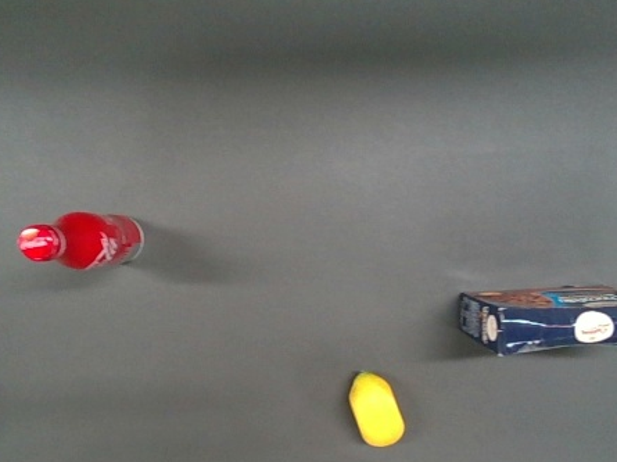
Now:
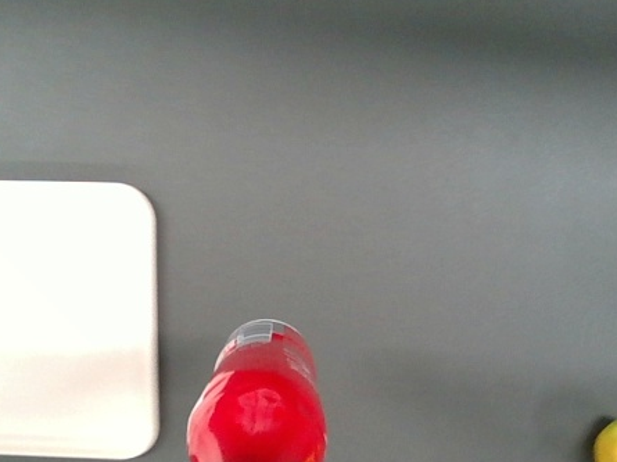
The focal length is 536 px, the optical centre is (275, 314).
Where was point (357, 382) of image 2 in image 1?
[137, 364]
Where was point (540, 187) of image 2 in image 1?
[259, 183]
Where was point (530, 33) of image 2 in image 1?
[227, 58]
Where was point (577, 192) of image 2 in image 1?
[292, 182]
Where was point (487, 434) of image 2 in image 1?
[254, 398]
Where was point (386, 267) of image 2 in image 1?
[143, 265]
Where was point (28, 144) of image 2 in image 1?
out of view
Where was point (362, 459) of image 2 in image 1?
[154, 431]
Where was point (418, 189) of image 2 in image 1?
[158, 197]
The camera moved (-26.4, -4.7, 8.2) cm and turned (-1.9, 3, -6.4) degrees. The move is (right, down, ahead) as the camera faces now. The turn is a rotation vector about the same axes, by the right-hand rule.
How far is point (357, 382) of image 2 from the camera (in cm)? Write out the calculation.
Same point in image 1: (137, 364)
Lens distortion: small
Without the rotation = (137, 364) rotated by (1.9, -3, 6.4) degrees = (103, 329)
Shift in x = 103 − 357 = -254 px
Pixels from centre = 103 − 275 = -172 px
Depth = (focal length × move right − pixels from centre × move ahead) / shift = (536 × (-26.4) − (-172) × 8.2) / (-254) = (-14150.4 − (-1410.4)) / (-254) = -12740 / (-254) = 50.2 cm
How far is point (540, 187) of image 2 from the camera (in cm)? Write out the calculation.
Same point in image 1: (259, 183)
Lens distortion: small
Without the rotation = (259, 183) rotated by (1.9, -3, 6.4) degrees = (247, 161)
Shift in x = 247 − 540 = -293 px
Pixels from centre = 247 − 275 = -28 px
Depth = (focal length × move right − pixels from centre × move ahead) / shift = (536 × (-26.4) − (-28) × 8.2) / (-293) = (-14150.4 − (-229.6)) / (-293) = -13920.8 / (-293) = 47.5 cm
